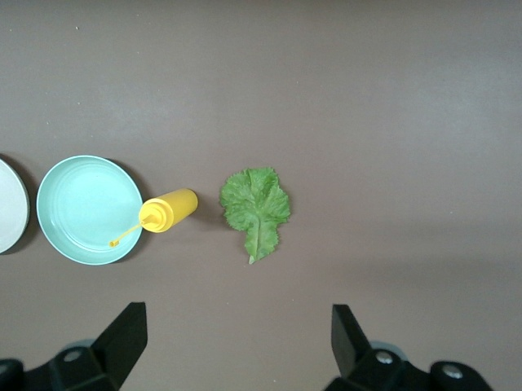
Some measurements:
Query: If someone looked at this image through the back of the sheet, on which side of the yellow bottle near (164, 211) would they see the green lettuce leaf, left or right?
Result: left
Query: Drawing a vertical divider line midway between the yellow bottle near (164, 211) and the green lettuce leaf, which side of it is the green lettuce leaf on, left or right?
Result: right
